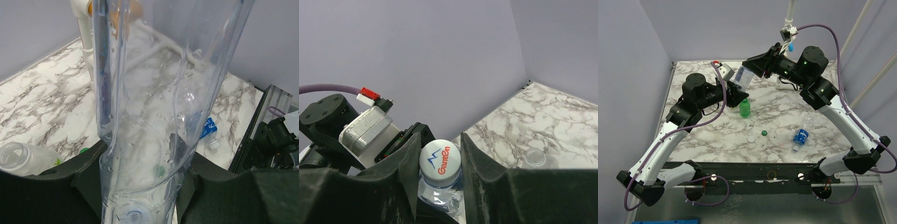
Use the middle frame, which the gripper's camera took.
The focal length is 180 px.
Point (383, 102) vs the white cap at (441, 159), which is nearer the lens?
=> white cap at (441, 159)
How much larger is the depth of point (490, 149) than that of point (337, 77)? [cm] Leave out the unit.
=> 15.2
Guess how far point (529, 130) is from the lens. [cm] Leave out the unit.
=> 70.0
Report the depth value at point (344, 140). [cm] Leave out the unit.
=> 16.5
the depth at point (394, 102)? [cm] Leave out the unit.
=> 68.4
